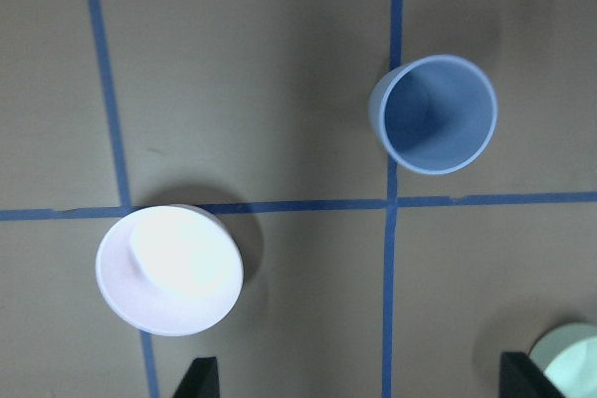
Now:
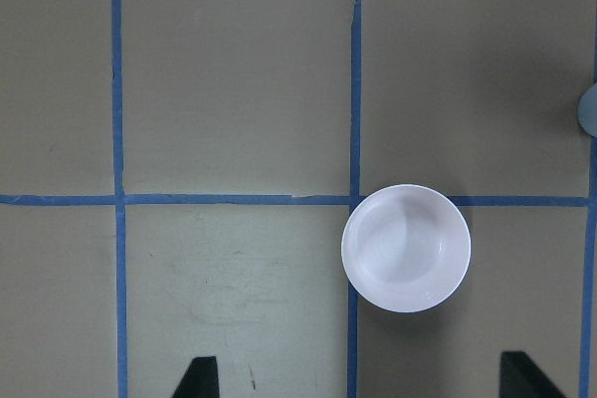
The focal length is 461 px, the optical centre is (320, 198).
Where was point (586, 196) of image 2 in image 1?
[384, 198]
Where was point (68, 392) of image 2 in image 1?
out of view
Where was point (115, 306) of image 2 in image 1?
out of view
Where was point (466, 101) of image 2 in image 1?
[243, 96]
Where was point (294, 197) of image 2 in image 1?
[55, 211]
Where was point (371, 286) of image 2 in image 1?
[148, 306]
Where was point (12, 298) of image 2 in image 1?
out of view
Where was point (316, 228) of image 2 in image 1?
[87, 243]
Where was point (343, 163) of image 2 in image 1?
[107, 171]
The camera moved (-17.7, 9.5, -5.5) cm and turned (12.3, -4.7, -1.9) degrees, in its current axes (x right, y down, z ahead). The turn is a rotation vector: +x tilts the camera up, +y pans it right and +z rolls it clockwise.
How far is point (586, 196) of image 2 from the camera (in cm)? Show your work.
In image 1: (384, 198)
Lens distortion: small
Corrected for the turn = (384, 198) rotated by (-12.3, 4.7, 1.9) degrees = (424, 302)
Shift in x = 424 - 586 = -162 px
Pixels from centre = 424 - 320 = 104 px
Depth = (focal length * move right - pixels from centre * move ahead) / shift = (461 * (-17.7) - 104 * (-5.5)) / (-162) = (-8159.7 - (-572)) / (-162) = -7587.7 / (-162) = 46.8 cm
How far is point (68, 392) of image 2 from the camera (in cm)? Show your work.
In image 1: out of view, so can't triangulate
Depth: about 48.7 cm
